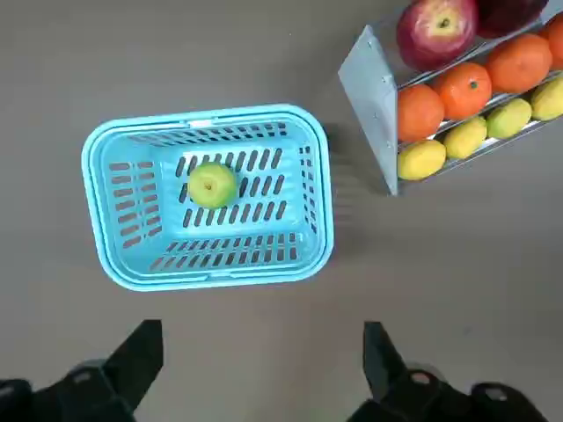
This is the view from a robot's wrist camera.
the green apple at pixel (213, 185) horizontal side vs hand ... Left.
tool tip to the green apple at pixel (213, 185) along axis ... 41 centimeters.
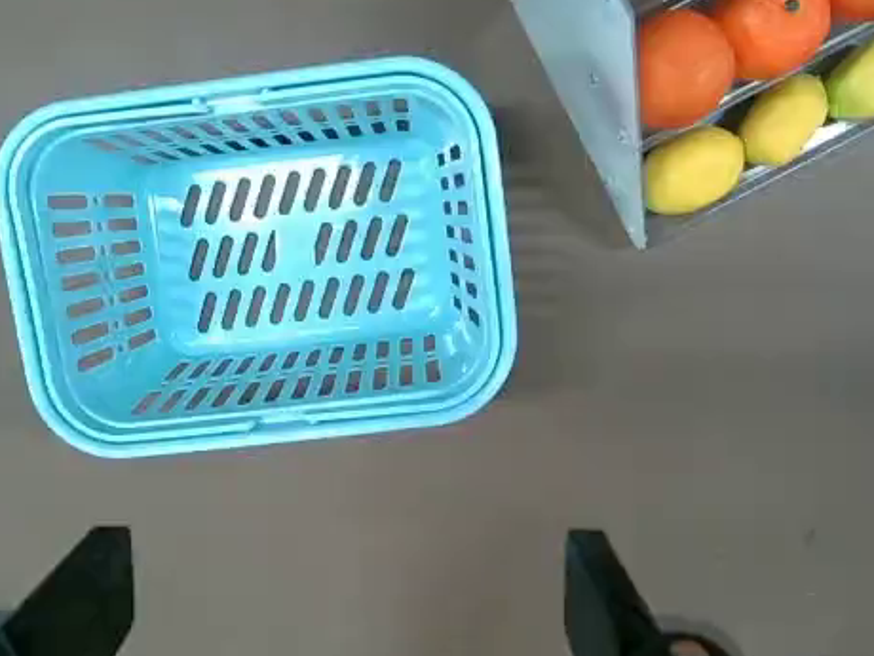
the basket at pixel (259, 90) horizontal side vs hand ... Left.
tool tip to the basket at pixel (259, 90) along axis ... 32 centimeters.
